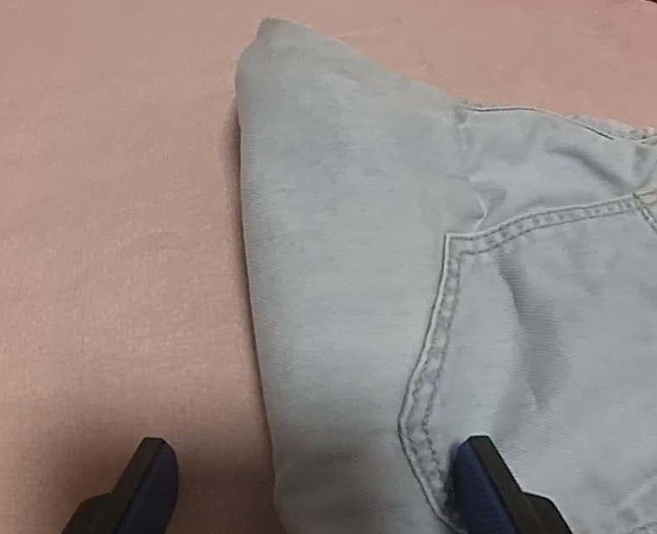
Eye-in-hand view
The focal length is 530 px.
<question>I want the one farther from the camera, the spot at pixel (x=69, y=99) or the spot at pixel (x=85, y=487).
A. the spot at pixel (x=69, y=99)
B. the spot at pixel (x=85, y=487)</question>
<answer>A</answer>
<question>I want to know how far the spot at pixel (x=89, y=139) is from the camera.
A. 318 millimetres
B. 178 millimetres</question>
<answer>B</answer>
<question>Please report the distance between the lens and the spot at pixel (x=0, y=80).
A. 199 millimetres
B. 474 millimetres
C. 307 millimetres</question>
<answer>A</answer>
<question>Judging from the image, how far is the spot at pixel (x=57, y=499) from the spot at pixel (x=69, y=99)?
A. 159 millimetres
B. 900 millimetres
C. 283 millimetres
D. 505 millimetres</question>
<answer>A</answer>
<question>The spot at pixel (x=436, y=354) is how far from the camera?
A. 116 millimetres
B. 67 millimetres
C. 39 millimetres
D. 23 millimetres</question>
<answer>A</answer>
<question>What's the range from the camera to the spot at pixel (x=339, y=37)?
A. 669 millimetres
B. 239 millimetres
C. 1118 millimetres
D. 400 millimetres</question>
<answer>B</answer>
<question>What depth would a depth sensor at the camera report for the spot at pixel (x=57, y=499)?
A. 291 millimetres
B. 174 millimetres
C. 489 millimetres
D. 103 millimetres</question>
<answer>D</answer>
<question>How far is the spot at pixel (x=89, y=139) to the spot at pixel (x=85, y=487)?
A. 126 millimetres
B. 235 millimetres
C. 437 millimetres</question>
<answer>A</answer>
